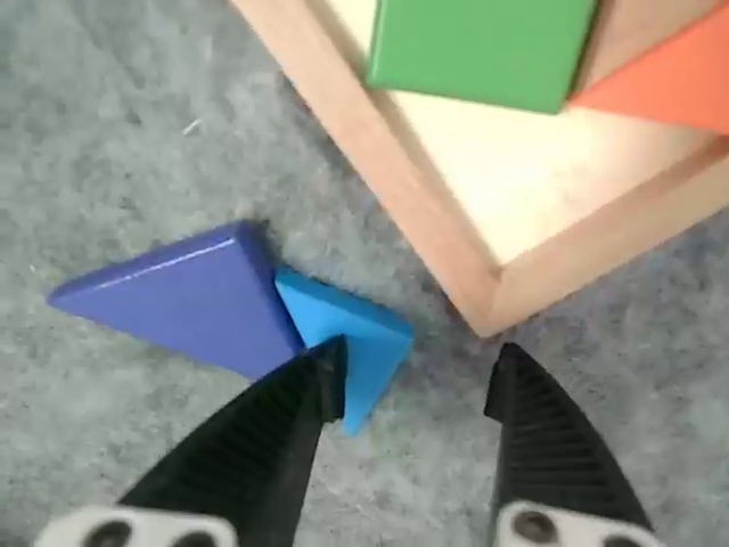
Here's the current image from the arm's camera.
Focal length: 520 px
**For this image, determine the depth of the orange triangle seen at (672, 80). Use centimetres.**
about 8.5 centimetres

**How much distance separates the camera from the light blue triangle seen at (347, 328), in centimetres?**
about 11.5 centimetres

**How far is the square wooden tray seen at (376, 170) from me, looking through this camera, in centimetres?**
about 9.3 centimetres

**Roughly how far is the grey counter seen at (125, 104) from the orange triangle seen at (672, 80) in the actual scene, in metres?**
about 0.097 metres

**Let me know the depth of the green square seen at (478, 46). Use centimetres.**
about 8.3 centimetres

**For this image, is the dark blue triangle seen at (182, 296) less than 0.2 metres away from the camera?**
yes

